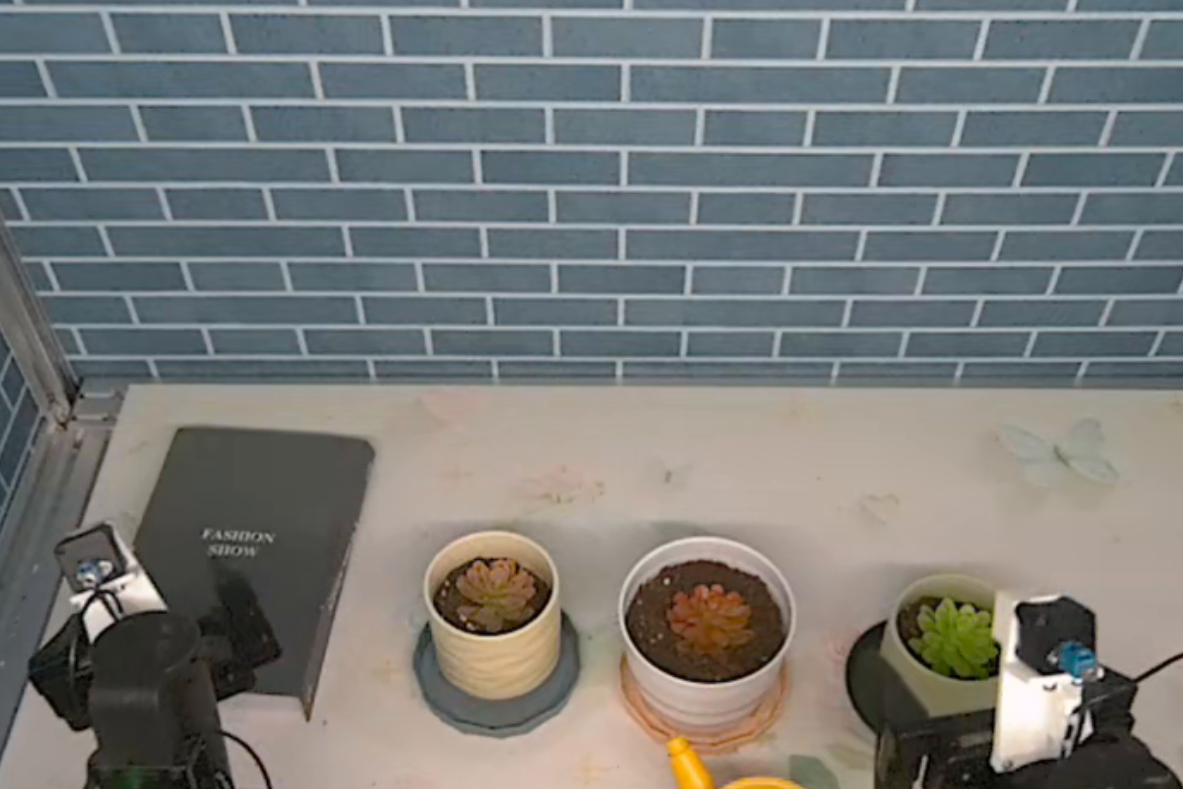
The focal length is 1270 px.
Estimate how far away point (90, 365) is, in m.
1.257
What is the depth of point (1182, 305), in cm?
120.7
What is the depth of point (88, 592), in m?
0.704
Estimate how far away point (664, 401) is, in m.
1.230
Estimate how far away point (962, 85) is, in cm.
102.2
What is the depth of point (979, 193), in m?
1.105
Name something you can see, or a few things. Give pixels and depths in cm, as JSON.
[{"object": "grey-blue saucer", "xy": [490, 717], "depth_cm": 99.1}, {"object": "cream ribbed plant pot", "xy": [492, 595], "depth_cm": 96.9}, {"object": "red succulent", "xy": [714, 619], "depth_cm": 93.5}, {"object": "pink-green succulent", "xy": [484, 593], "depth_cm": 97.1}]
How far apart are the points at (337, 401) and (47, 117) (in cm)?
34.7
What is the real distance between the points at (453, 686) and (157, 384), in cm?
49.5
